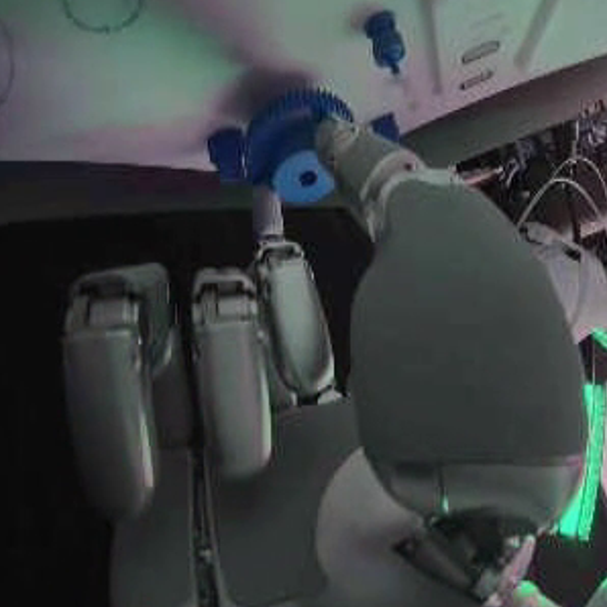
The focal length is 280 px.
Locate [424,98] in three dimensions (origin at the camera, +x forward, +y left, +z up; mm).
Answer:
(173, -92, 125)

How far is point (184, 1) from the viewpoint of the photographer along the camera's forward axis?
0.192 ft

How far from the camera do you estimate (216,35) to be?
0.077 meters

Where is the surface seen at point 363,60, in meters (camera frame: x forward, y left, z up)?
(0.115, -0.029, 0.099)

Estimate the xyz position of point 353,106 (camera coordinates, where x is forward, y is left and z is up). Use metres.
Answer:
(0.164, -0.032, 0.106)

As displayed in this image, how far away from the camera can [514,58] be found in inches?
4.62

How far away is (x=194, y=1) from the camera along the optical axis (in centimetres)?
6.0

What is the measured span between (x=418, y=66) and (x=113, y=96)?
16.0 centimetres

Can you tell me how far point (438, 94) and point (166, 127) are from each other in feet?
0.620

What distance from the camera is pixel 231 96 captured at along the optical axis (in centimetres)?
11.7

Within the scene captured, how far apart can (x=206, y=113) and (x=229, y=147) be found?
2.2 centimetres

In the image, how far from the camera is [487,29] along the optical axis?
0.088m

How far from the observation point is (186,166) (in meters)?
0.171

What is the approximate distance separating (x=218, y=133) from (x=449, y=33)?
0.434 ft

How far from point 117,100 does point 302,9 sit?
8.1cm

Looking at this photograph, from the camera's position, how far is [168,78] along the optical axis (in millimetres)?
89

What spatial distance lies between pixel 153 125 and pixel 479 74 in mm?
206

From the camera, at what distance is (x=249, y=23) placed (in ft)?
0.250
